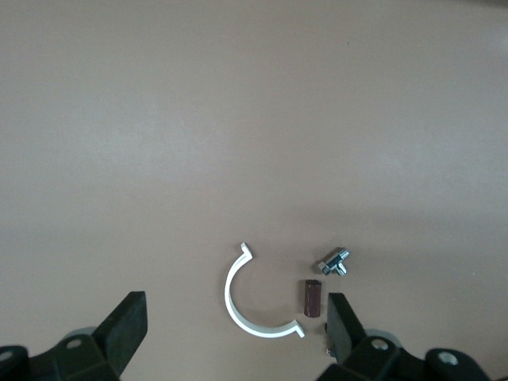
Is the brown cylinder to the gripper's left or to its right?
Right.
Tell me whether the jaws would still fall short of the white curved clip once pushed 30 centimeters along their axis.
Yep.
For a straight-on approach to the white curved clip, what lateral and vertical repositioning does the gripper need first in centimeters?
Right: 3.6 centimeters; down: 22.2 centimeters.
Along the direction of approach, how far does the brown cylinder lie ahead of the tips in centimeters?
36.9 centimeters.
